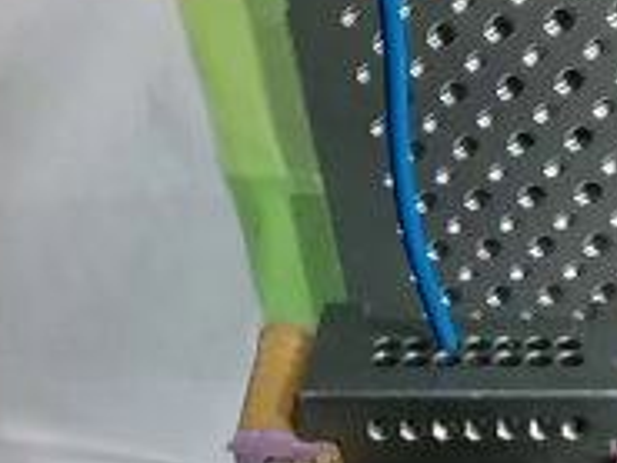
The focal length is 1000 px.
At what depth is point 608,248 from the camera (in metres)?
0.34

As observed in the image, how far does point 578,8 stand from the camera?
298 mm

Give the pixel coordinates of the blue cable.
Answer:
(391,74)

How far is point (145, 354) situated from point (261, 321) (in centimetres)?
7.6

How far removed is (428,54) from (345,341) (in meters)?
0.22

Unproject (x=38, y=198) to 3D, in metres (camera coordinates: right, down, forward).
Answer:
(-0.113, -0.014, 0.451)

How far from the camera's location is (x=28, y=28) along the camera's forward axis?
1.314ft

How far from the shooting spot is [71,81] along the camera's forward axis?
40.5cm

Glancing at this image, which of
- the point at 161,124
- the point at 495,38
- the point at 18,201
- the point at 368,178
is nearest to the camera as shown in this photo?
the point at 495,38

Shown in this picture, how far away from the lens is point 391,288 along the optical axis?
1.260 feet

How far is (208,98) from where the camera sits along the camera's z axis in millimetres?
377

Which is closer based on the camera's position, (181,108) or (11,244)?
(181,108)

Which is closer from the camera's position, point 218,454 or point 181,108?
point 181,108

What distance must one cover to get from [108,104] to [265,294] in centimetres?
9.5

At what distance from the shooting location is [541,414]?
0.11 metres

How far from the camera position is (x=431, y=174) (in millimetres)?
350

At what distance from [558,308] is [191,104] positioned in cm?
15.5

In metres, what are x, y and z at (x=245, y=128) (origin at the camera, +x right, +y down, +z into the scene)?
(-0.023, -0.038, 0.376)
